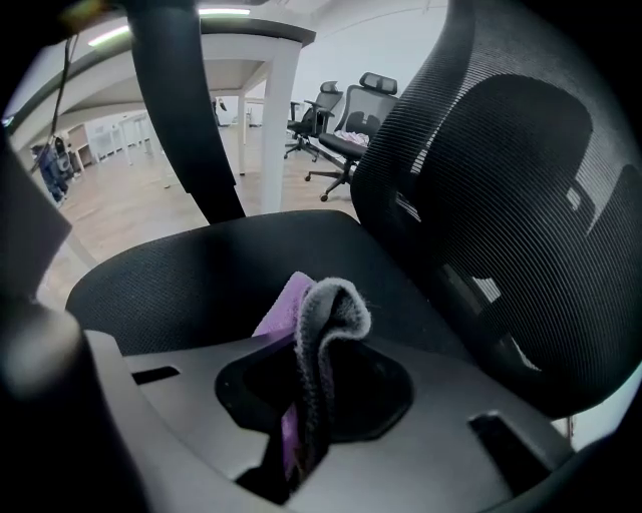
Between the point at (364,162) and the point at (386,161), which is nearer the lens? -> The point at (386,161).
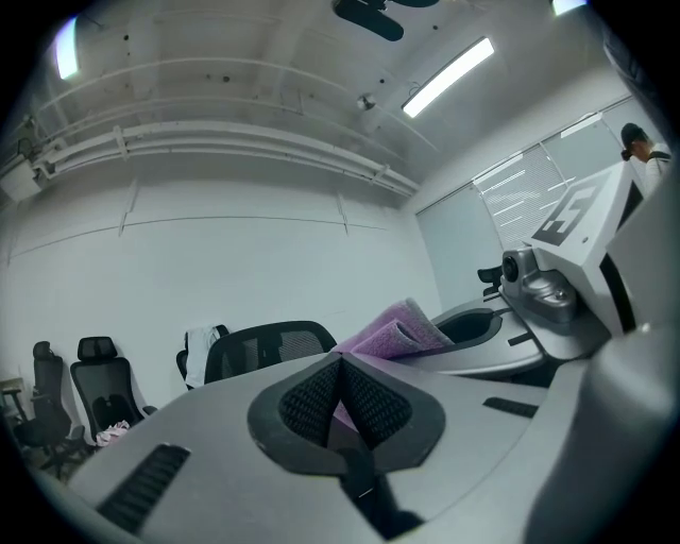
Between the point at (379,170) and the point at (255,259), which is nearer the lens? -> The point at (255,259).
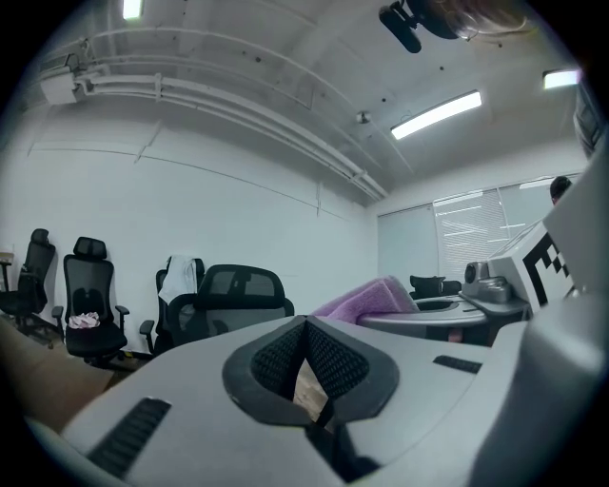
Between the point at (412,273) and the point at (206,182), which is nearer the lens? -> The point at (206,182).
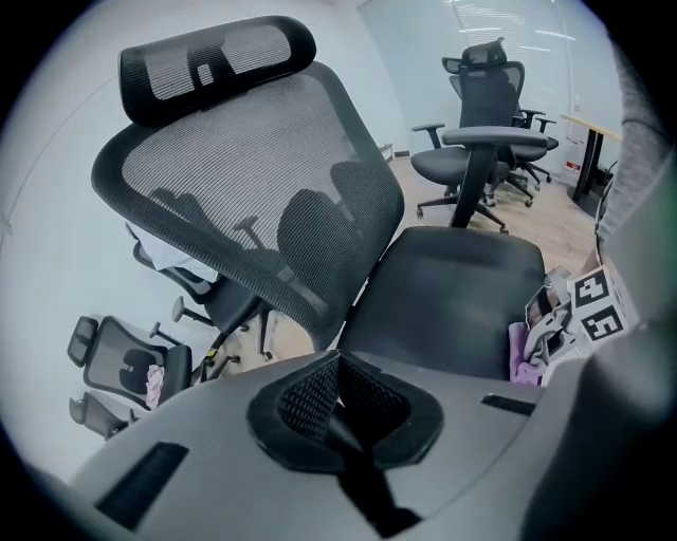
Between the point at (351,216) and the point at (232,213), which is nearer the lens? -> The point at (232,213).
